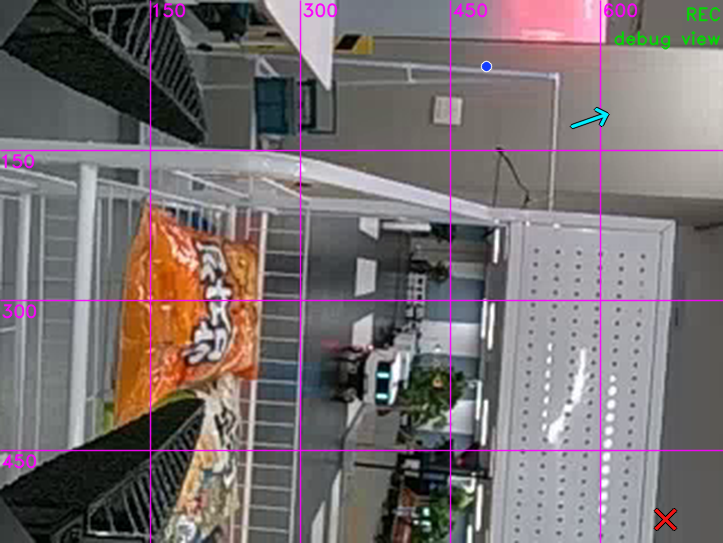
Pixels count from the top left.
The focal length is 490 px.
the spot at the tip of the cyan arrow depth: 207 centimetres
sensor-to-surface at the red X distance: 289 centimetres
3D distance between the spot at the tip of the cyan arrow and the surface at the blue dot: 57 centimetres
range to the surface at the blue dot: 217 centimetres
